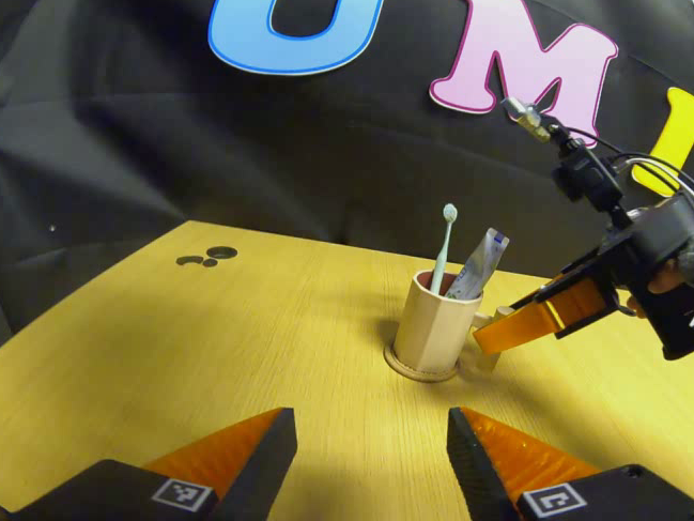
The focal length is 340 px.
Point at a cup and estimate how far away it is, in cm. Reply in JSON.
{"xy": [434, 323], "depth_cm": 33.1}
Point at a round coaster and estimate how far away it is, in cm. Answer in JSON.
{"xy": [415, 374], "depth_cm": 35.1}
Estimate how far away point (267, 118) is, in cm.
51.5
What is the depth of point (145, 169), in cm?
52.3
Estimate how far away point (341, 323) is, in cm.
43.0
